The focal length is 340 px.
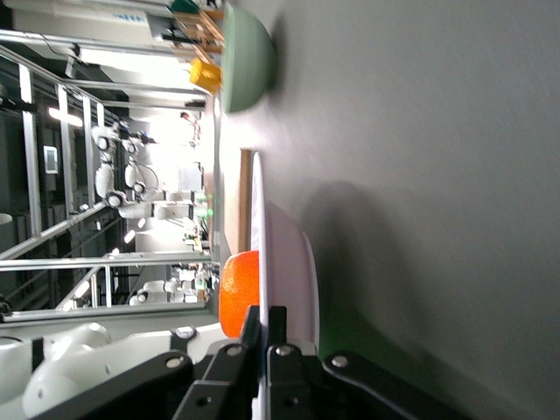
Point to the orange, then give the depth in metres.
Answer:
[238, 296], 0.214 metres

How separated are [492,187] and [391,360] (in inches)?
3.96

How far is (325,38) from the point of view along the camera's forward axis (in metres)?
0.251

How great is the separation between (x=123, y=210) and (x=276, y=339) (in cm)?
264.0

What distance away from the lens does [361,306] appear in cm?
19.5

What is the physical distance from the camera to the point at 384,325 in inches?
6.78

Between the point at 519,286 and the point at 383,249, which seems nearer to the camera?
the point at 519,286

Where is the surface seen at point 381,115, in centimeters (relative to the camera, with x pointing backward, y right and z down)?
(-17.6, 5.1, -5.0)

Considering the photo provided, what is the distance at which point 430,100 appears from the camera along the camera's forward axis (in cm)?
13.9

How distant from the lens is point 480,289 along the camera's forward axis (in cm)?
11.4

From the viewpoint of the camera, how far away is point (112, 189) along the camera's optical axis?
250.8 cm

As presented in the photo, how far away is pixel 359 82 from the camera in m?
0.200

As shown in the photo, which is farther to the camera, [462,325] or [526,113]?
[462,325]

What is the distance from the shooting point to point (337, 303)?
0.752ft

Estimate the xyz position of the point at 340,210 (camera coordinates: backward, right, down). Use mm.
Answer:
(-224, 38, -1)

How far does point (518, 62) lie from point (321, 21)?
7.60 inches

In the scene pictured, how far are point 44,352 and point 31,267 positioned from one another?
1455mm

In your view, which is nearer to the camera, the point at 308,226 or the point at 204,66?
the point at 308,226

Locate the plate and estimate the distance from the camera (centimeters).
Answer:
(284, 254), 18.4 centimeters
